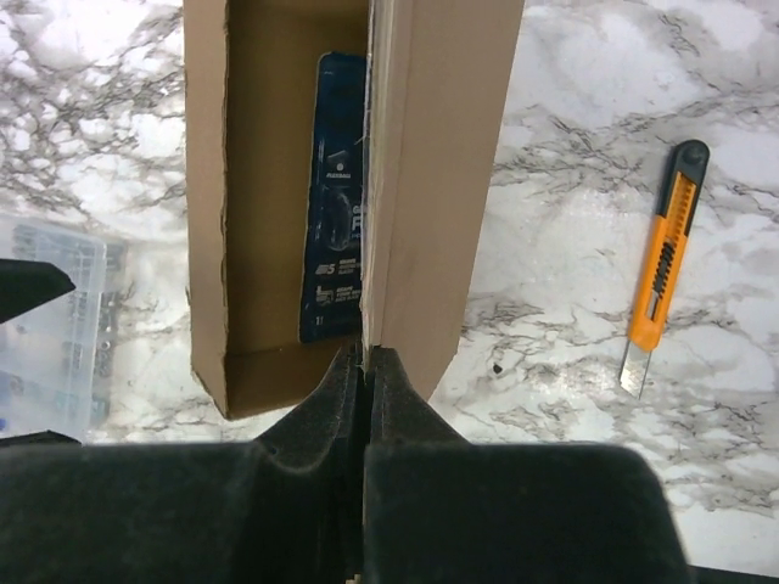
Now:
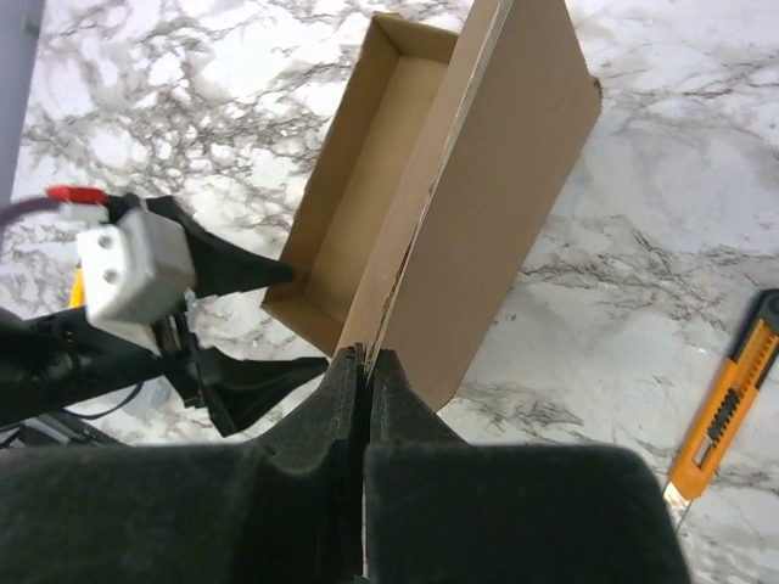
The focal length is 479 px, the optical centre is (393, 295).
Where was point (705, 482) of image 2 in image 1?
[659, 332]
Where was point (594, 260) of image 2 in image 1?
[521, 154]
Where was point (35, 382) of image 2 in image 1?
out of view
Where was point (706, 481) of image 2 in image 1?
[659, 331]
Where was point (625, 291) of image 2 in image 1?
[554, 177]
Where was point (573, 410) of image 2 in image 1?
[532, 302]
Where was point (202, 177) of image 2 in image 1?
[79, 160]
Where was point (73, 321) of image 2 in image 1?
out of view
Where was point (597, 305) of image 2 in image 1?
[532, 197]
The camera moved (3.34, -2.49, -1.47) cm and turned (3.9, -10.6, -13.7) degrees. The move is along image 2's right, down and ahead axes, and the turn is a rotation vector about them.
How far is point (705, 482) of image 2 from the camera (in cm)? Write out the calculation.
Match in image 1: (659, 332)
Lens distortion: small
Without the rotation = (659, 332) rotated by (-3.9, 10.6, 13.7) degrees = (770, 455)
Parallax in x = 770 − 705 = 65 px
Pixels from centre = 770 − 393 = 377 px
Depth = (focal length × move right − pixels from centre × move ahead) ÷ parallax = (479 × 3.34 − 377 × (-1.47)) ÷ 65 = (1599.86 − (-554.19)) ÷ 65 = 2154.05 ÷ 65 = 33.1 cm
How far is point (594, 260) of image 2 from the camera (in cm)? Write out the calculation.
Match in image 1: (521, 154)
Lens distortion: small
Without the rotation = (521, 154) rotated by (-3.9, 10.6, 13.7) degrees = (647, 226)
Parallax in x = 647 − 594 = 53 px
Pixels from centre = 647 − 393 = 254 px
Depth = (focal length × move right − pixels from centre × move ahead) ÷ parallax = (479 × 3.34 − 254 × (-1.47)) ÷ 53 = (1599.86 − (-373.38)) ÷ 53 = 1973.24 ÷ 53 = 37.2 cm
